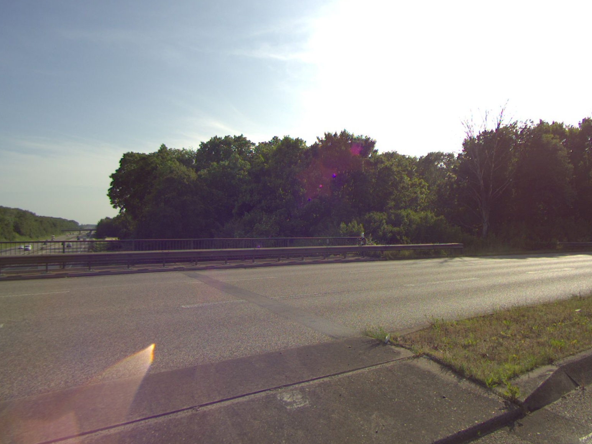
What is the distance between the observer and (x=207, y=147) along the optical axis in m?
71.5

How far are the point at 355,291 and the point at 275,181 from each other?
21343mm

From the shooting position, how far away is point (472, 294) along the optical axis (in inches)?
318

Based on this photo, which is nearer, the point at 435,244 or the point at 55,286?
the point at 55,286

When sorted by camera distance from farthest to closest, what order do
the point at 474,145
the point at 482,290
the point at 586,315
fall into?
the point at 474,145, the point at 482,290, the point at 586,315

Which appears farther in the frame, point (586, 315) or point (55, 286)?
point (55, 286)

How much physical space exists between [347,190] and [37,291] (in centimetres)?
2458

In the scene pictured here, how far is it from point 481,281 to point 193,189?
49.2 meters

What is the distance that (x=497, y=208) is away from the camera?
3900 cm

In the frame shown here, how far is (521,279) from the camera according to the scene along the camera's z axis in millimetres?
10453

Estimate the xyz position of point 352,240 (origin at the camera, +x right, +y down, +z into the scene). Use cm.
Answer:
(351, 113, 2388)

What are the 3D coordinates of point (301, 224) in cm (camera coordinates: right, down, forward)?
(41, 24, 3266)

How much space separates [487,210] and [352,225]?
70.9 feet

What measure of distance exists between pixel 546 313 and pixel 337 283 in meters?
4.88

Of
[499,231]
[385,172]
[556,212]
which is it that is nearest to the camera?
[385,172]

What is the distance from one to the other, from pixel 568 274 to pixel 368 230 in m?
14.8

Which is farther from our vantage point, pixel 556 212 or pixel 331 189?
pixel 556 212

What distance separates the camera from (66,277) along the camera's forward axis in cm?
1156

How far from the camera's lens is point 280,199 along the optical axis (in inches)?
1156

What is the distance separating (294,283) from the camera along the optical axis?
9.90 meters

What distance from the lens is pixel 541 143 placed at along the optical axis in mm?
36167

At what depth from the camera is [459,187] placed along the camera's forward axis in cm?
4229

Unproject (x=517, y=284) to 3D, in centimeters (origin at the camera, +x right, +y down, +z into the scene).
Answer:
(549, 150, 959)
